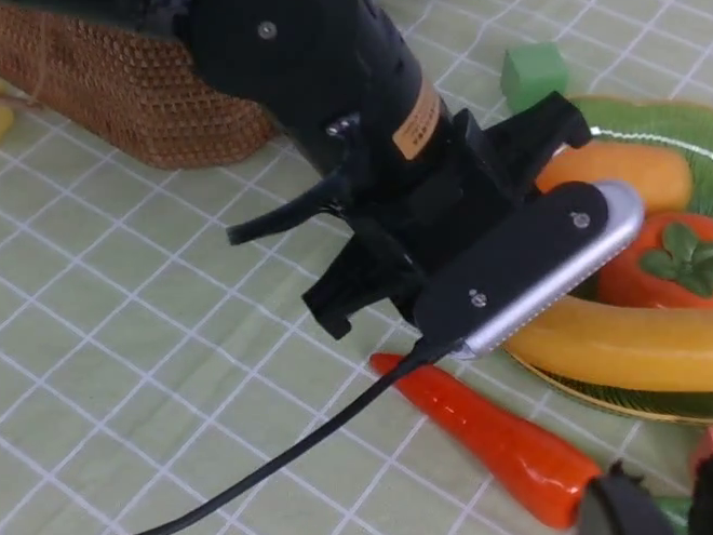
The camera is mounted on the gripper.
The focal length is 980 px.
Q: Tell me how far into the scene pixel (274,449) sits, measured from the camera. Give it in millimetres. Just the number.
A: 539
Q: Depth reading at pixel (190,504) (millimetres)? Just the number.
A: 515
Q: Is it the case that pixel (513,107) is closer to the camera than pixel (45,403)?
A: no
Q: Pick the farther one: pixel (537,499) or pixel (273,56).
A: pixel (537,499)
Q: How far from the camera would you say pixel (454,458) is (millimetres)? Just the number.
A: 540
